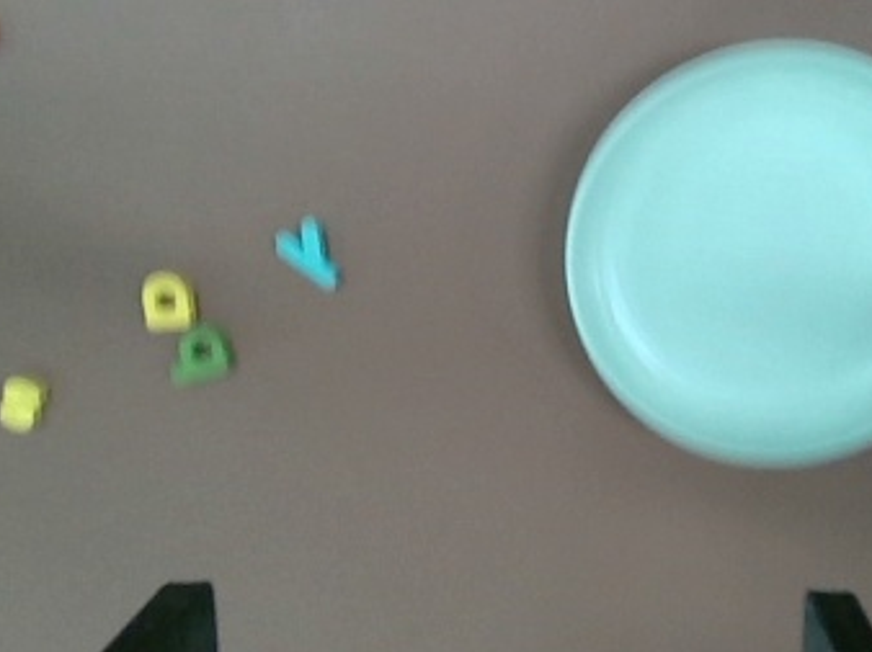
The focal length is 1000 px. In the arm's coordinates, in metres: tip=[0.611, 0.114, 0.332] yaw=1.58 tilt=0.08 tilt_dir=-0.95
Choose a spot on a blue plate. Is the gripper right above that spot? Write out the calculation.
Blue plate: at (780, 256)
Going straight down, the gripper lands at: (597, 265)
Offset right in the image ≈ 0.089 m
Offset up in the image ≈ 0.003 m
Image right, in the arm's axes = (cos(yaw), sin(yaw)) = (cos(1.58), sin(1.58)) = (-0.009, 1.000)
Image up, in the arm's axes = (-sin(yaw), cos(yaw)) = (-1.000, -0.009)
Move = offset right · image right + offset up · image up = 0.089 · (-0.009, 1.000) + 0.003 · (-1.000, -0.009) = (-0.004, 0.089) m
Goal = tip + move = (0.611, 0.114) + (-0.004, 0.089) = (0.607, 0.203) m
Length of the move = √((-0.004)² + 0.089²) = 0.089 m
Lined up (within 0.02 m)? 0.089 ≥ 0.02, so no
